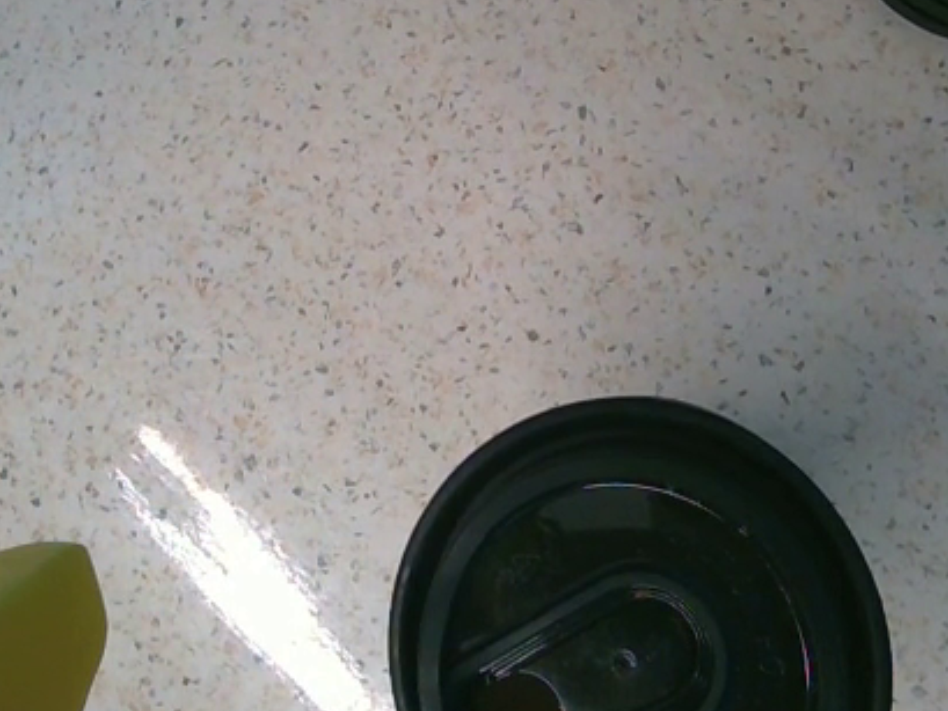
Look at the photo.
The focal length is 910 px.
Operator: Tell me whether the black lid at x=638, y=610 is left or right of the end effector.
Robot: The black lid at x=638, y=610? right.
Operator: how far till the fingertips are even with the black lid at x=638, y=610
In cm, please. Roughly is fine.
Robot: It's 4 centimeters.
Operator: In the gripper's own coordinates, how far up or down is the black lid at x=638, y=610 from its approach axis? In cm, please. Roughly is fine.
Robot: Estimate: 5 centimeters down.
